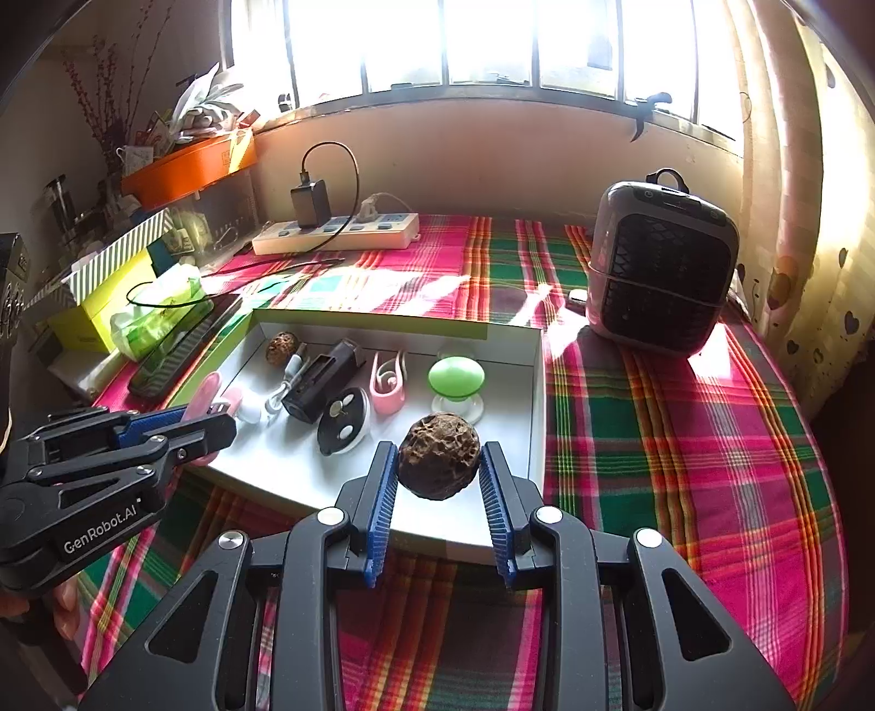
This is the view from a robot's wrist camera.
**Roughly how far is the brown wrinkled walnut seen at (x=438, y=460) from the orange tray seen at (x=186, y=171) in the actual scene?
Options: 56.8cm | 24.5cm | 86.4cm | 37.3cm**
56.8cm

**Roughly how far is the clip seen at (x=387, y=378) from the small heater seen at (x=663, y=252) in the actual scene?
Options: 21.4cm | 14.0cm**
21.4cm

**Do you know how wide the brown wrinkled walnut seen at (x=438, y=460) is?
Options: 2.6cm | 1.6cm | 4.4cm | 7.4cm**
2.6cm

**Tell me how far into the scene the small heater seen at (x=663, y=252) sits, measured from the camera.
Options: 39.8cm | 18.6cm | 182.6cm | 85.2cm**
18.6cm

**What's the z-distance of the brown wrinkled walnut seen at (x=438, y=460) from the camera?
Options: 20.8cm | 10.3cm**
10.3cm

